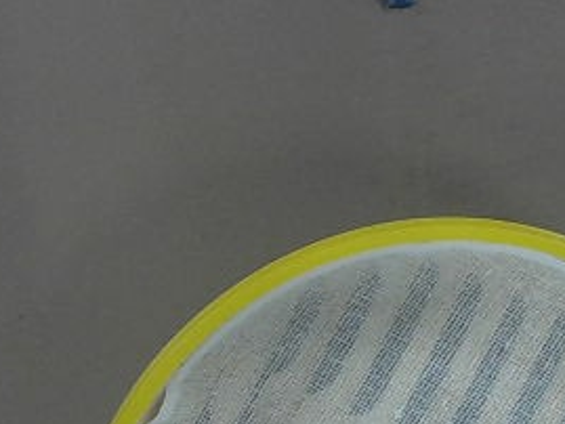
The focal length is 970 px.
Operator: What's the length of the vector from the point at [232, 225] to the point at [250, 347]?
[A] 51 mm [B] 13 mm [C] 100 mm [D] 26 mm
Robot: [A]
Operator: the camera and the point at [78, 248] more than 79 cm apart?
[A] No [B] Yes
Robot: [A]
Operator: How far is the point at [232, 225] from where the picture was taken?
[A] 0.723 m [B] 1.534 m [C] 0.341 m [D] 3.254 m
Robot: [C]
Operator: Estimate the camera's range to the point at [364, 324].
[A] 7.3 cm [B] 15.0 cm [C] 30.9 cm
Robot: [C]
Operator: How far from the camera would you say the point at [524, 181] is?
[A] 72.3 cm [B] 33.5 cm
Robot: [B]
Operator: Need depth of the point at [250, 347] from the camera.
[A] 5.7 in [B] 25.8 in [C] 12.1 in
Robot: [C]
